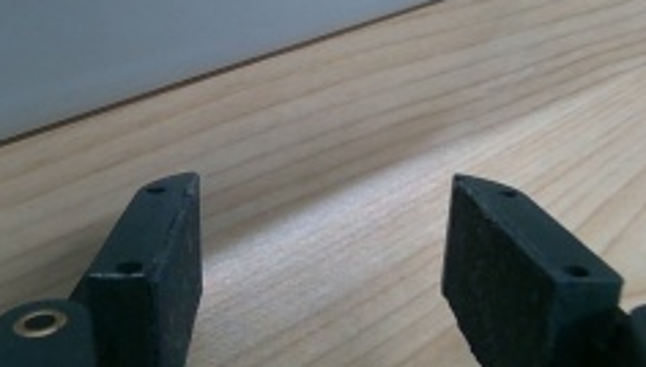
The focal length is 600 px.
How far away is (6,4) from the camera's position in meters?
0.09

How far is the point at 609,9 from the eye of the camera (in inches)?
7.79

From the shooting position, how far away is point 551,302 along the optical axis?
0.07 m

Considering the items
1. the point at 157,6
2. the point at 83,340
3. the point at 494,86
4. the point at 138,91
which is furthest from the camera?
the point at 494,86

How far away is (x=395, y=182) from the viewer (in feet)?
0.47

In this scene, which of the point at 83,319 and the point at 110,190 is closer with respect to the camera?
the point at 83,319

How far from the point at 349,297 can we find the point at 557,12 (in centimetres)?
12.1

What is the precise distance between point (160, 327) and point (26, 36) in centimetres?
5.9

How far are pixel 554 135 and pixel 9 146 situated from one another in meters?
0.14

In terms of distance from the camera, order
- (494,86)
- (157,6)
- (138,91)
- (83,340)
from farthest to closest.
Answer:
(494,86) → (138,91) → (157,6) → (83,340)

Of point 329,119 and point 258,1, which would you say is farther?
point 329,119

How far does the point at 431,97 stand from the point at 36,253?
10.3 centimetres

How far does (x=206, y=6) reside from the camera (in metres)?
0.12

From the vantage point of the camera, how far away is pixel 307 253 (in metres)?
0.13

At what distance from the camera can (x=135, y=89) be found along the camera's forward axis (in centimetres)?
12.9

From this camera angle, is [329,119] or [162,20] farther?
[329,119]

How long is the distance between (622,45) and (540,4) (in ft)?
0.09

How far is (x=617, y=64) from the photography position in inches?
7.28

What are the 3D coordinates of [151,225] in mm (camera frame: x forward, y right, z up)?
(81, -24, -6)

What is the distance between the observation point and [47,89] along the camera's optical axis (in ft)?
0.37

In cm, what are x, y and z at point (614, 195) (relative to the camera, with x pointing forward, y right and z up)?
(15.8, 7.4, -0.3)

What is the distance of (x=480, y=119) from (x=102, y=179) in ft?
0.32

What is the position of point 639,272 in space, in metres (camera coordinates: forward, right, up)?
(0.148, 0.075, -0.021)
